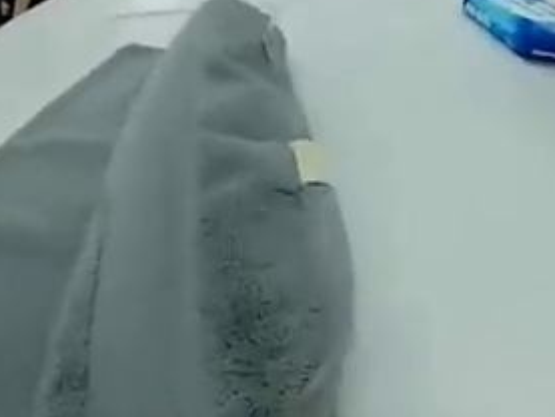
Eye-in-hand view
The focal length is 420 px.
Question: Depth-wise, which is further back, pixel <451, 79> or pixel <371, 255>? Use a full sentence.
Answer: Depth comparison of pixel <451, 79> and pixel <371, 255>: the farther is pixel <451, 79>.

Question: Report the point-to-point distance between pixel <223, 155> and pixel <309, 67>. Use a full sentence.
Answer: Pixel <309, 67> lies at a distance from pixel <223, 155> of about 6.7 inches.

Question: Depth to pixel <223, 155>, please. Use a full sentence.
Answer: In this image, the depth of pixel <223, 155> is roughly 7.6 inches.

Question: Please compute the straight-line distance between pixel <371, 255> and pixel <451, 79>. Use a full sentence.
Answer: Pixel <451, 79> lies at a distance from pixel <371, 255> of about 7.9 inches.

